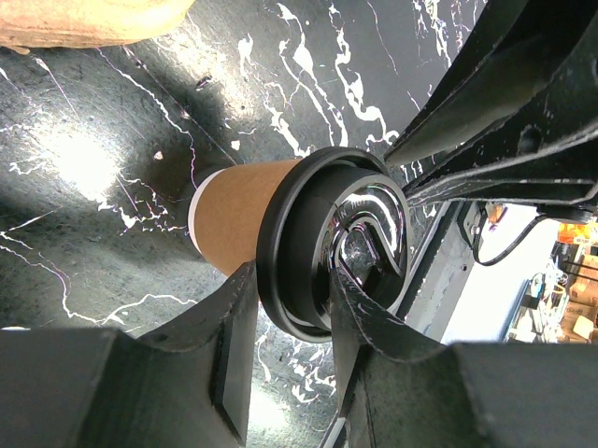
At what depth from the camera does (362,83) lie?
29.3cm

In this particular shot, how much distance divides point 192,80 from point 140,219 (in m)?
0.080

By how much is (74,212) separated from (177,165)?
0.183 ft

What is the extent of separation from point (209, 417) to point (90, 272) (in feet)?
0.463

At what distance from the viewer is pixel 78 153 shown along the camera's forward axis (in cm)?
16.5

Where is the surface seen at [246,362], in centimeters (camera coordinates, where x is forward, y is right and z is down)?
(10.7, -1.6, 4.0)

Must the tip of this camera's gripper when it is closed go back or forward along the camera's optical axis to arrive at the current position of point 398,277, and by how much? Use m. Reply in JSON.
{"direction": "forward", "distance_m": 0.026}

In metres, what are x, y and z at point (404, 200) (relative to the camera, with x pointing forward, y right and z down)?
(0.169, 0.048, -0.013)

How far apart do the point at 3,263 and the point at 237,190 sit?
10.4 centimetres

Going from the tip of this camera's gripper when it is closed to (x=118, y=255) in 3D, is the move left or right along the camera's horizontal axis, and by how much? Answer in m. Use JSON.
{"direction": "left", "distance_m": 0.091}

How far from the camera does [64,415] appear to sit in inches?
1.23

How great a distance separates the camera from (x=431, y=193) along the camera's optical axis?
0.164m

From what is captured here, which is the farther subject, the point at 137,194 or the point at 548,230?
the point at 548,230

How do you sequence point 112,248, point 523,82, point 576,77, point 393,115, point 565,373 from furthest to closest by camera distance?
point 393,115 → point 112,248 → point 523,82 → point 576,77 → point 565,373

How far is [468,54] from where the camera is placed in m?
0.137

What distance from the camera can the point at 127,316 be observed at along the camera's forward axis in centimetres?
19.5

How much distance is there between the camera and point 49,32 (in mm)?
100

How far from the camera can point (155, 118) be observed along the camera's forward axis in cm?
18.6

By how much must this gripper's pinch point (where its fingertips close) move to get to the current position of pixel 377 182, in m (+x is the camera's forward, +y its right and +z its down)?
(0.003, 0.034, -0.038)

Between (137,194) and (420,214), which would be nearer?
(137,194)

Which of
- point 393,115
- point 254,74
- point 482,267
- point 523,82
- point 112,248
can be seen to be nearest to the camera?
point 523,82

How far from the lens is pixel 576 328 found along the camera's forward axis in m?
3.081

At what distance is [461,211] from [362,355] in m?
0.446

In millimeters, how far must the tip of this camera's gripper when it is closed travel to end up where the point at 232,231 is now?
37

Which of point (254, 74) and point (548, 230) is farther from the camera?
point (548, 230)

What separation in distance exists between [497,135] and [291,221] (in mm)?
79

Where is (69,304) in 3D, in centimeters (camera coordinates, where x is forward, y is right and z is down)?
(17.4, -11.1, 3.7)
